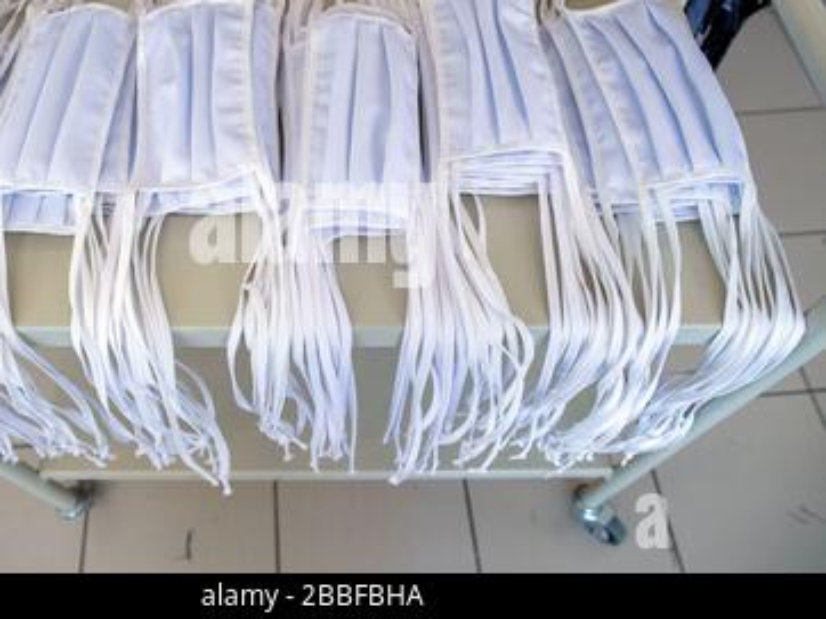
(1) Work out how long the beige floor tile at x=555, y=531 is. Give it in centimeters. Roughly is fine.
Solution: Somewhere around 29 cm.
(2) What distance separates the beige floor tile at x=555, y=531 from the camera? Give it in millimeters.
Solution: Maybe 1411 mm.
